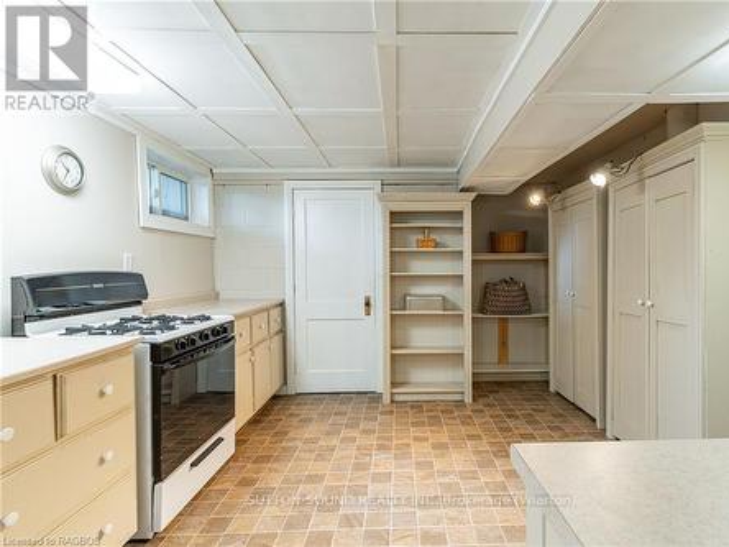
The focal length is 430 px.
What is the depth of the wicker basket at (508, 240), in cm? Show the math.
Edges: (489, 241), (526, 241)
Physical size ≈ 37.6 cm
Apparent size = 526 − 489 = 37 px
Depth = focal length × physical size ÷ apparent size = 430 × 37.6 ÷ 37 = 437.0 cm
